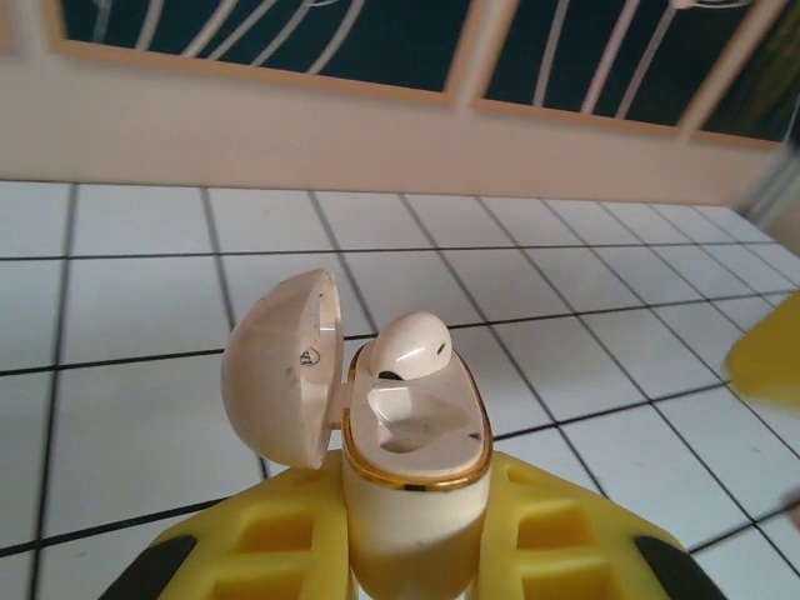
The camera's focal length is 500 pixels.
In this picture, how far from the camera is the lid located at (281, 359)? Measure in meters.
approximately 0.062 meters
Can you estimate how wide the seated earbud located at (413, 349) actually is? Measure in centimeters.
approximately 1.6 centimeters
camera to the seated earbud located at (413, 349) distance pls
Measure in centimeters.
approximately 8.8 centimeters
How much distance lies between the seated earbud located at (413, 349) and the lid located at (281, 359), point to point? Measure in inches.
approximately 1.2 inches
